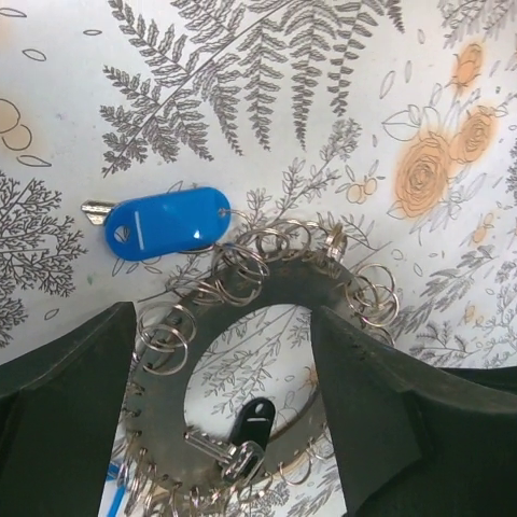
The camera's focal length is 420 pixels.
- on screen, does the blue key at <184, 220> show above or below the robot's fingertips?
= above
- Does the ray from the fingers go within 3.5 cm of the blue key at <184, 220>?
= yes
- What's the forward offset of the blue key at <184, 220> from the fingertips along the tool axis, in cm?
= 2.9
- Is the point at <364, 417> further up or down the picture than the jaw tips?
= down
